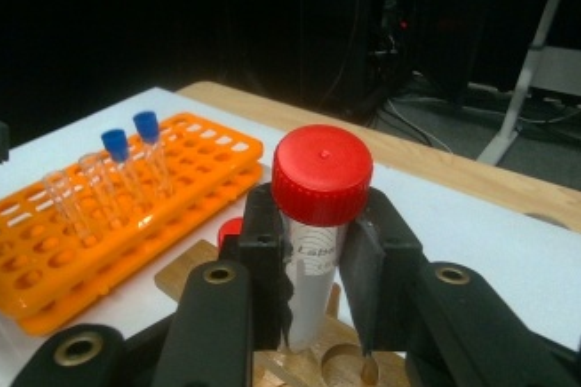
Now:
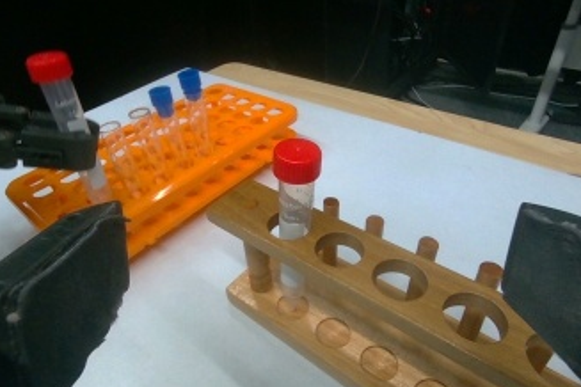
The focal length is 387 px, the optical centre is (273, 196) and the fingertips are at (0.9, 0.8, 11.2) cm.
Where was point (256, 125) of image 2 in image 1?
[221, 160]
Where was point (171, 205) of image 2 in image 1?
[128, 250]
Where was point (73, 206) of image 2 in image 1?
[17, 255]
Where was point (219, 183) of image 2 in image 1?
[180, 225]
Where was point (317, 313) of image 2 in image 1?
[271, 379]
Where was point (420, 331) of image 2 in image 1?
out of view
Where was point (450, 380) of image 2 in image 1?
out of view
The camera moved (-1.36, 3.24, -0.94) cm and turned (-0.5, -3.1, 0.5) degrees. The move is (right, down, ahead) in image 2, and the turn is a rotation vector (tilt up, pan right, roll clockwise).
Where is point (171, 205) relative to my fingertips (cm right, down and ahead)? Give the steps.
Match in image 1: (128, 250)
Lens distortion: small
With the camera's turn undone = (128, 250) rotated by (0.5, 3.1, -0.5) degrees = (152, 247)
Parallax in y = 247 − 205 = 42 px
Pixels from centre = 247 − 196 = 51 px
Depth = (focal length × move down − pixels from centre × move ahead) ÷ parallax = (387 × 3.24 − 51 × (-0.94)) ÷ 42 = (1253.88 − (-47.94)) ÷ 42 = 1301.82 ÷ 42 = 31.0 cm
Right of the camera = (x − centre x) × depth ÷ focal length = (171 − 273) × 31.0 ÷ 387 = -8.2 cm
Down from the camera = (y − centre y) × depth ÷ focal length = (205 − 196) × 31.0 ÷ 387 = 0.7 cm
From the fingertips = (right, down, depth) − fingertips = (-8.2, 0.7, 31.0) − (0.9, 0.8, 11.2) = (-9.1, -0.1, 19.8) cm
If I closed now, would that point be between the fingertips? no
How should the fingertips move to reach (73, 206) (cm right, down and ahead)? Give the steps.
Match in image 1: (17, 255)
Lens distortion: small
With the camera's turn undone = (17, 255) rotated by (0.5, 3.1, -0.5) degrees = (47, 252)
Parallax in y = 252 − 206 = 46 px
Pixels from centre = 252 − 196 = 56 px
Depth = (focal length × move down − pixels from centre × move ahead) ÷ parallax = (387 × 3.24 − 56 × (-0.94)) ÷ 46 = (1253.88 − (-52.64)) ÷ 46 = 1306.52 ÷ 46 = 28.4 cm
Right of the camera ≈ -14.9 cm
Down from the camera ≈ 0.8 cm
From the fingertips = (right, down, depth) − fingertips = (-14.9, 0.8, 28.4) − (0.9, 0.8, 11.2) = (-15.8, 0.0, 17.2) cm
If I closed now, would that point be between the fingertips? no
